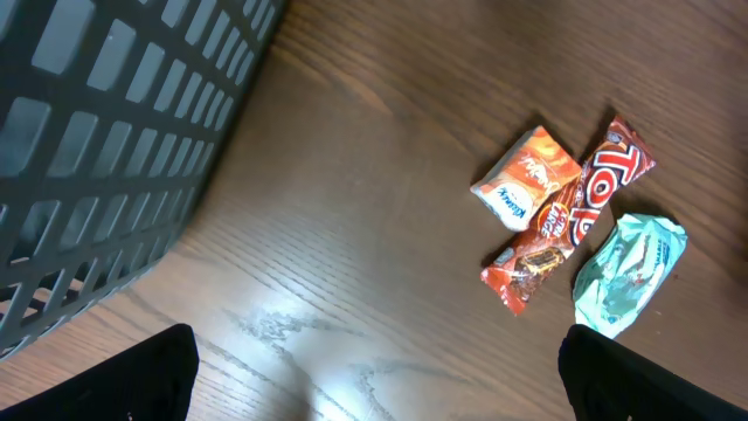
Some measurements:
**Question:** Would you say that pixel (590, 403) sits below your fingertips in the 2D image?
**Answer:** yes

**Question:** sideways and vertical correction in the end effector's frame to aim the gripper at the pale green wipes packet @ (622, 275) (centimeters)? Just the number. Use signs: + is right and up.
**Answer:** 20.0, -10.9

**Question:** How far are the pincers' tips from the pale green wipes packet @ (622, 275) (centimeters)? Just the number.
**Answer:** 29.1

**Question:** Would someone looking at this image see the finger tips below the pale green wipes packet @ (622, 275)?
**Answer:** yes

